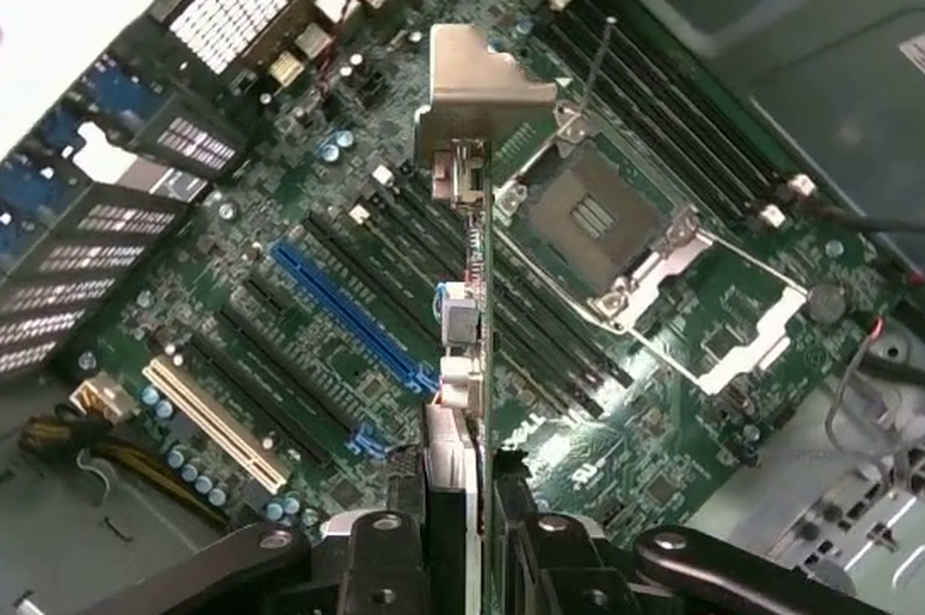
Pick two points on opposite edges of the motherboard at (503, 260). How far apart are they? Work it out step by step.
Actual span ~ 30.6 cm
Opposite edges: (260, 514), (694, 61)
Apparent span = sqrt((694 - 260)**2 + (514 - 61)**2) = 627 px
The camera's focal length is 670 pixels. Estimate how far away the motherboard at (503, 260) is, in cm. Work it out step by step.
Distance from the camera = focal length * actual span / apparent span = 670 * 30.6 / 627 = 32.7 cm
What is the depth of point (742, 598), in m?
0.088
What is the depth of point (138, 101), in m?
0.210
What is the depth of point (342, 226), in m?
0.324
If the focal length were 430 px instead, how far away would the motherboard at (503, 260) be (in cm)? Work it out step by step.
Distance from the camera = focal length * actual span / apparent span = 430 * 30.6 / 627 = 21.0 cm
